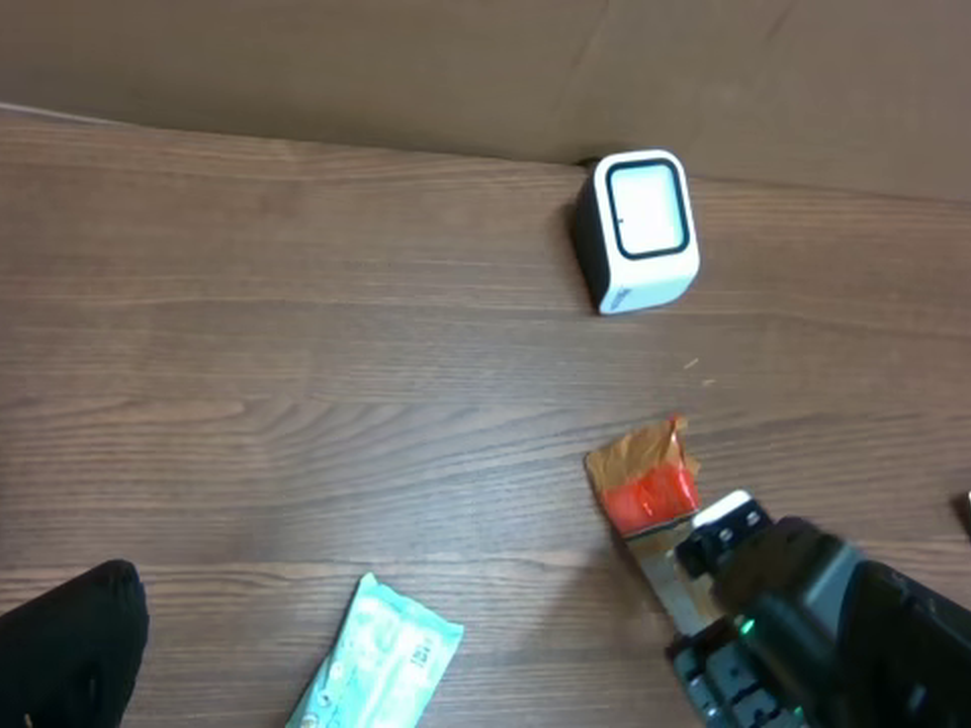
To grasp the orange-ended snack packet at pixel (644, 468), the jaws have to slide right.
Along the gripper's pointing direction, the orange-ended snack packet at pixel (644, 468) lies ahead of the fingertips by 36 cm.
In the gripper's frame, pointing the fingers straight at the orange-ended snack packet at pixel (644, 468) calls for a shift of 13 cm right and 23 cm down.
